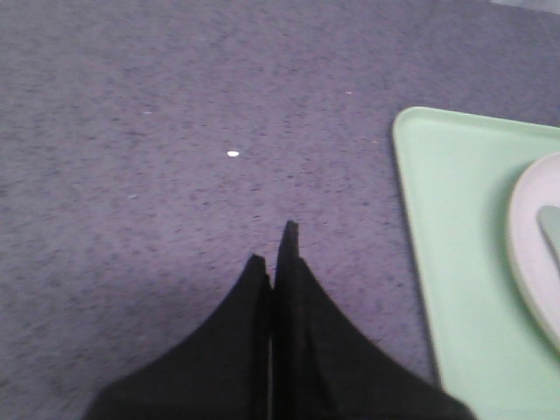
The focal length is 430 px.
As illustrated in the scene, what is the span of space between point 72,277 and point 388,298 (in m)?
0.21

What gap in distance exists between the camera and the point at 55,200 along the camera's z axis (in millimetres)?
295

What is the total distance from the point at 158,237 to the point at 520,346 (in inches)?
10.53

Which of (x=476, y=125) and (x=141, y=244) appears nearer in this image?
(x=141, y=244)

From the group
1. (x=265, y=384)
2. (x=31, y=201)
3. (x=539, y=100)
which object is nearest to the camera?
(x=265, y=384)

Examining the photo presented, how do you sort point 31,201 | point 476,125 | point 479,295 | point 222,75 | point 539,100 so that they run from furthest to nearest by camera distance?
1. point 539,100
2. point 476,125
3. point 222,75
4. point 479,295
5. point 31,201

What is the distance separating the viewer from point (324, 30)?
0.45m

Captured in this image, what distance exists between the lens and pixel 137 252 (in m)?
0.29

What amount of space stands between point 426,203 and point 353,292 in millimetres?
105

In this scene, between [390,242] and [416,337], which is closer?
[416,337]

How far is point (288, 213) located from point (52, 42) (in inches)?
9.63

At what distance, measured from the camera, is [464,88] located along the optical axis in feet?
1.46

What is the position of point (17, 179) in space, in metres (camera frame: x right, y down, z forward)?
(-0.181, -0.007, 0.296)

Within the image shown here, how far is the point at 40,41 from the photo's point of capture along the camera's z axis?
360mm

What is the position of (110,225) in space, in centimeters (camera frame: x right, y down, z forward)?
(-11.6, 2.4, 29.4)

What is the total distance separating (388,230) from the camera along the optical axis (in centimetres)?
33.9

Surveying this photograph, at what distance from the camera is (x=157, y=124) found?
34.4 cm

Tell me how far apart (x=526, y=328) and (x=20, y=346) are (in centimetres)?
33.7

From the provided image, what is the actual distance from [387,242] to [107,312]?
0.20 meters

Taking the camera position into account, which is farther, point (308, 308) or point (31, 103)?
point (31, 103)

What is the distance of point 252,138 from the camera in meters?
0.36

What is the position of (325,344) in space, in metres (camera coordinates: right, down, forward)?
(0.008, 0.027, 0.076)

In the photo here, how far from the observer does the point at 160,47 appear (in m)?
0.39
